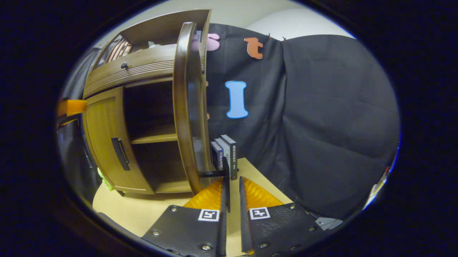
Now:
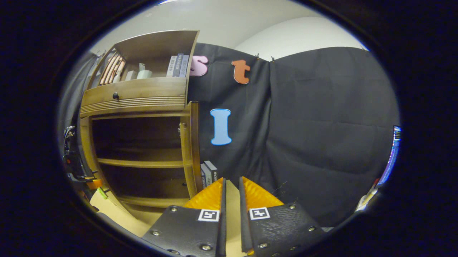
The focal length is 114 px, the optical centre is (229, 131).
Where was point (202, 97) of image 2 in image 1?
[216, 70]
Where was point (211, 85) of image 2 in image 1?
[224, 59]
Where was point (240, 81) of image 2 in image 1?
[254, 56]
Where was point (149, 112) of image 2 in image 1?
[164, 74]
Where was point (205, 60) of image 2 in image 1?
[217, 36]
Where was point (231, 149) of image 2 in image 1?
[248, 122]
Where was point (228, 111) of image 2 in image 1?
[243, 83]
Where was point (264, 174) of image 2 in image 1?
[280, 152]
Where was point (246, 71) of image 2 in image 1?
[259, 47]
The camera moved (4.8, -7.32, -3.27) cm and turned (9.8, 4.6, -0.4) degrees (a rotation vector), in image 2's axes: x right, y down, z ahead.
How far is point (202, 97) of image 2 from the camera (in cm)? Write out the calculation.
In image 1: (216, 70)
Lens distortion: too large to triangulate
Depth by eye ≈ 74.5 cm
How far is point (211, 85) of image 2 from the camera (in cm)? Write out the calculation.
In image 1: (224, 59)
Lens distortion: too large to triangulate
Depth by eye ≈ 76.4 cm
